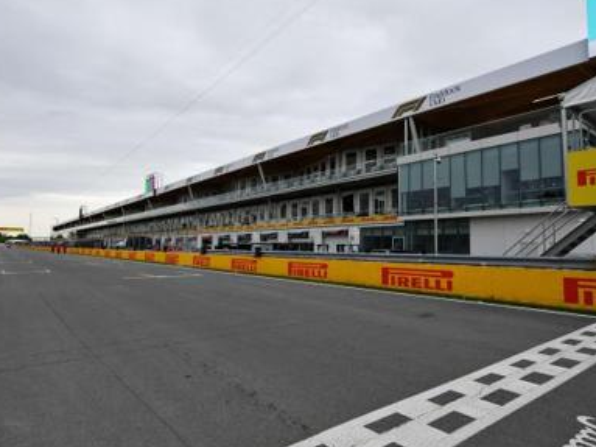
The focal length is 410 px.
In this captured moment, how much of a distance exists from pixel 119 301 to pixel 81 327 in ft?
11.0

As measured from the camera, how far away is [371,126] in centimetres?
3329

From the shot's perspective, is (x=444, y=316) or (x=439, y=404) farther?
(x=444, y=316)

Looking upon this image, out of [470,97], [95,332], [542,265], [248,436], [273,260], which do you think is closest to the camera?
[248,436]

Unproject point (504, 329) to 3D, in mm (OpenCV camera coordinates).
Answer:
(3560, 1808, 6852)

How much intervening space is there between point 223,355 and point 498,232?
859 inches

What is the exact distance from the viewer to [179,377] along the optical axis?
449 cm

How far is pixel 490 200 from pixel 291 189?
23033 mm

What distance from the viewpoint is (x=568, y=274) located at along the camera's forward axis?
911 centimetres

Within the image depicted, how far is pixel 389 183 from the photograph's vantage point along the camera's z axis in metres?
35.1

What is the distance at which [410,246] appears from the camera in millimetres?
28395

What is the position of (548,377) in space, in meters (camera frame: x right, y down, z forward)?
(2.73, 1.67, 4.33)

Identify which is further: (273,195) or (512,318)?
(273,195)

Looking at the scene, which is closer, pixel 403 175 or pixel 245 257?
pixel 245 257

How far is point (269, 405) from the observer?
145 inches

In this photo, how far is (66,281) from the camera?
1609 centimetres

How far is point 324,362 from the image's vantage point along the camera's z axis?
5.01 m

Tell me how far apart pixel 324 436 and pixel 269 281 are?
14113 mm

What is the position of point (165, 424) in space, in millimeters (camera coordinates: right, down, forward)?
(-1045, 1597, 3333)

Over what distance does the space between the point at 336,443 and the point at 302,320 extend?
490cm

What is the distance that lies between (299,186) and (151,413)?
3844 centimetres

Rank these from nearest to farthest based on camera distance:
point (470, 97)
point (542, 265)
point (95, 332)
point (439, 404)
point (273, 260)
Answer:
point (439, 404) < point (95, 332) < point (542, 265) < point (273, 260) < point (470, 97)

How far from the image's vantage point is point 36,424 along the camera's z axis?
3385 mm
